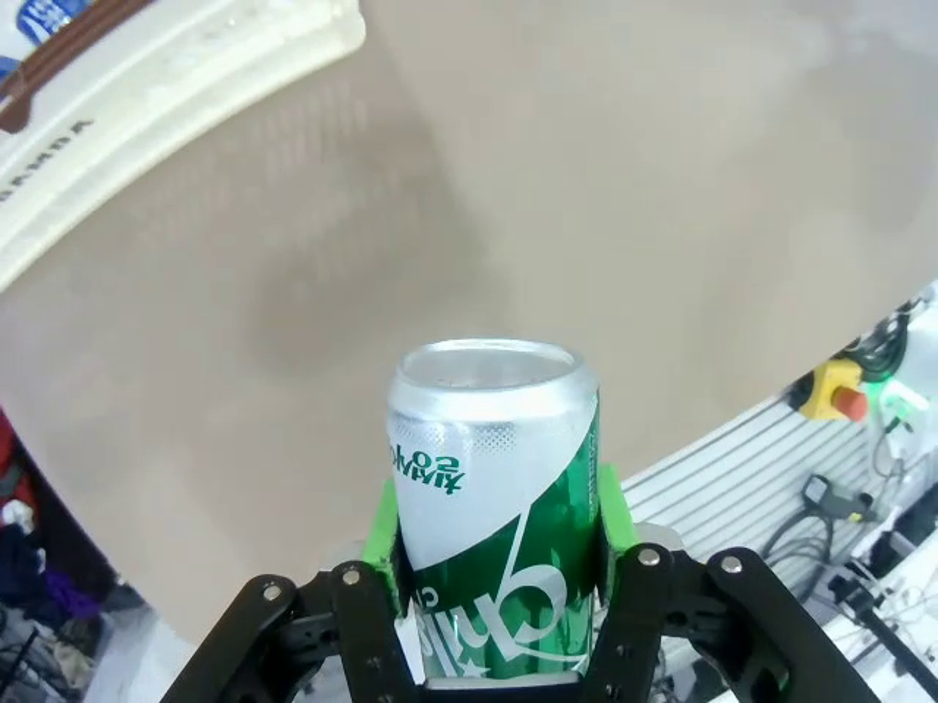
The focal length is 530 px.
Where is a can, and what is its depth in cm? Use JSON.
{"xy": [493, 418], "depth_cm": 10.1}
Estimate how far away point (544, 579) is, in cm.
10.9
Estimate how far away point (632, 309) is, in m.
0.40
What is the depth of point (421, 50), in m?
0.32
